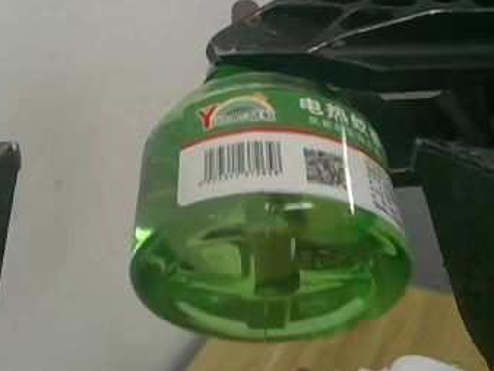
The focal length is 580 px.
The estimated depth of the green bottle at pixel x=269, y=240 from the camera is 8 cm.
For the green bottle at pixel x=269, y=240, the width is 4 cm.
